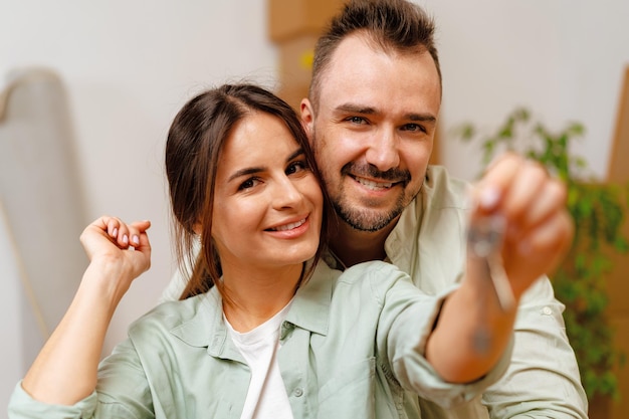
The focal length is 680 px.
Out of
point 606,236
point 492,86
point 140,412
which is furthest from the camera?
point 492,86

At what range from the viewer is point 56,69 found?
2230 millimetres

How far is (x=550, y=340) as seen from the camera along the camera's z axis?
3.91ft

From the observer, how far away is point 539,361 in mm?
1165

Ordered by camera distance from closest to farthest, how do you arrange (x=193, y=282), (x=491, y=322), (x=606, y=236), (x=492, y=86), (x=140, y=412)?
(x=491, y=322)
(x=140, y=412)
(x=193, y=282)
(x=606, y=236)
(x=492, y=86)

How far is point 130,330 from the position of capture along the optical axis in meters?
1.16

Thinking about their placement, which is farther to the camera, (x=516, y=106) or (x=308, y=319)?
(x=516, y=106)

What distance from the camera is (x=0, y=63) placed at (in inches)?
83.7

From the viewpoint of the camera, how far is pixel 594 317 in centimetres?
247

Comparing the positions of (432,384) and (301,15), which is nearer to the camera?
(432,384)

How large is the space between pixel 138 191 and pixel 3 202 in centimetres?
47

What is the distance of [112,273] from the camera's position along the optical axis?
1117 mm

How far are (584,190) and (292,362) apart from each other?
66.3 inches

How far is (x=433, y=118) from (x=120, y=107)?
1.37 m

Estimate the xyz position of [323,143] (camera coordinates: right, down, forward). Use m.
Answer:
(0.02, -0.13, 1.37)

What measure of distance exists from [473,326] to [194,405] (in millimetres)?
575

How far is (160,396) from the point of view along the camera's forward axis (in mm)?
1087

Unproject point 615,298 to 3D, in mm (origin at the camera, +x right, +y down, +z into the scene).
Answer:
(1174, 349, 2652)

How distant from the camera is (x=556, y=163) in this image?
2.39 meters

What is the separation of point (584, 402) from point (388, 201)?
1.64ft

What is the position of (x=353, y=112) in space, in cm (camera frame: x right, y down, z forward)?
(8, -19, 133)

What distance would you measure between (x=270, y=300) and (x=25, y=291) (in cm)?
129

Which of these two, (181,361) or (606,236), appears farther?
(606,236)
